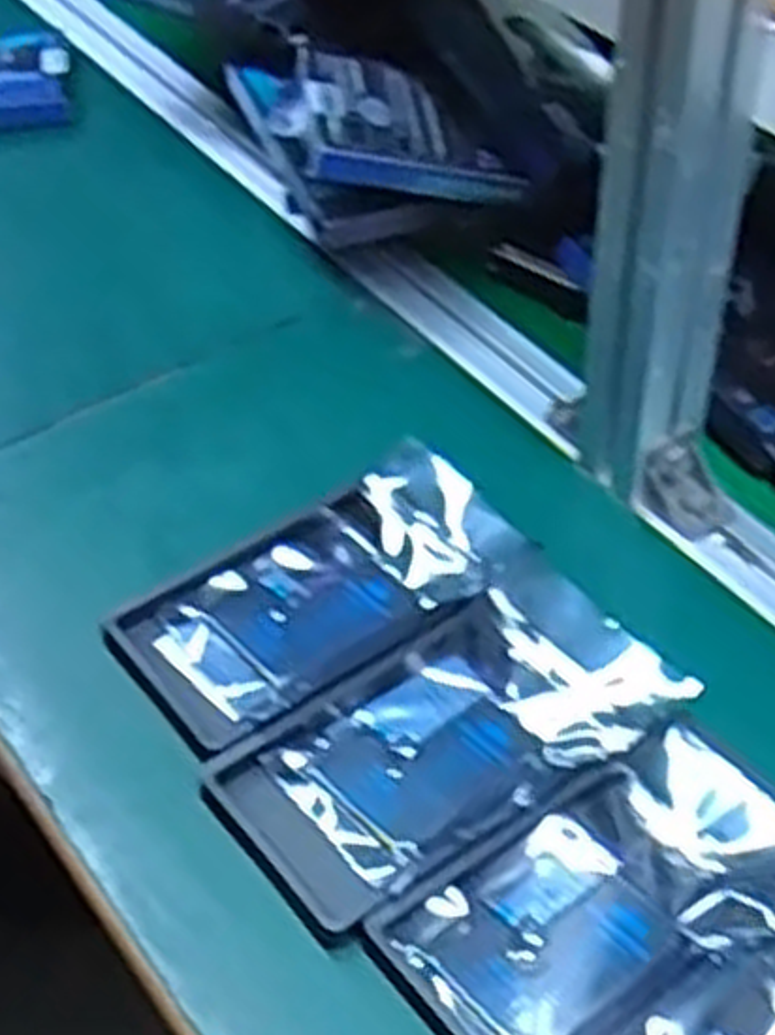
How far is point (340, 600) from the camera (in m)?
0.61
